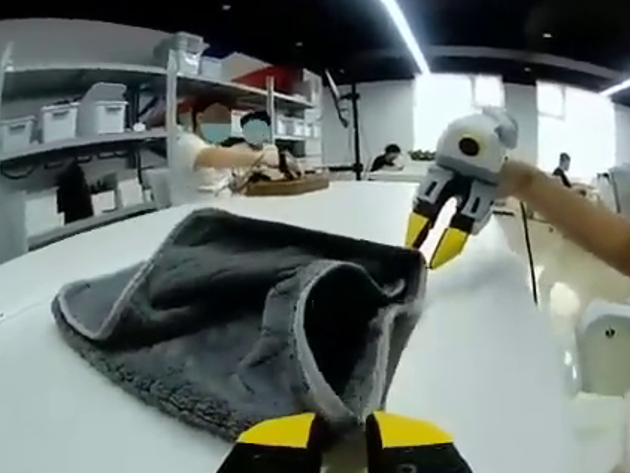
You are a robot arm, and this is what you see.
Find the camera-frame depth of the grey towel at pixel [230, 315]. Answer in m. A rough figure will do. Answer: Its depth is about 0.23 m.
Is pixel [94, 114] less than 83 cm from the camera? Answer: Nope.
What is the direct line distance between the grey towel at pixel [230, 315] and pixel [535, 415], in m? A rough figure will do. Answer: My estimate is 0.22 m.
